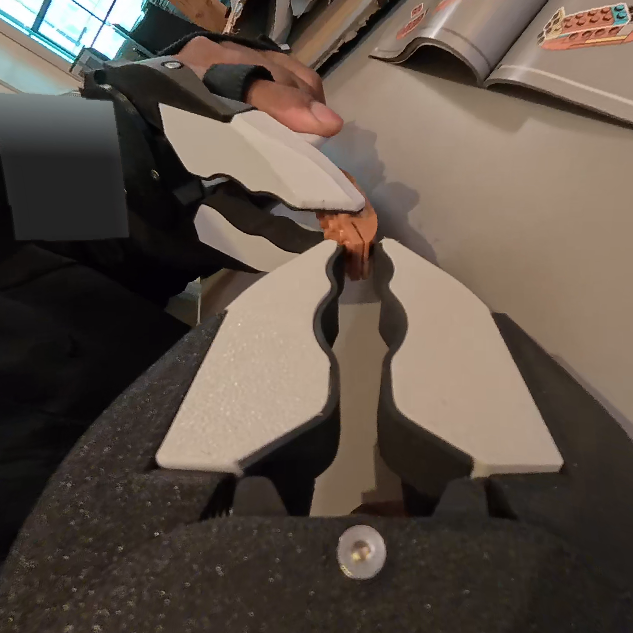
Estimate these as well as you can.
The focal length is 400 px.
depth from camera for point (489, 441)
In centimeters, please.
The depth of point (489, 441) is 6.7 cm.
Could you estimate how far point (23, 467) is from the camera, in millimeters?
In camera coordinates, point (23, 467) has a depth of 235 mm.
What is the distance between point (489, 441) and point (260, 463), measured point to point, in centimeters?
The estimated distance from point (260, 463) to point (489, 441) is 3.8 cm.
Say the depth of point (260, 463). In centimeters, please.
Point (260, 463) sits 6.8 cm from the camera.
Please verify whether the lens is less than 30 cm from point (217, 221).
yes
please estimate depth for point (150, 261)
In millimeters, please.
Point (150, 261) is at a depth of 395 mm.
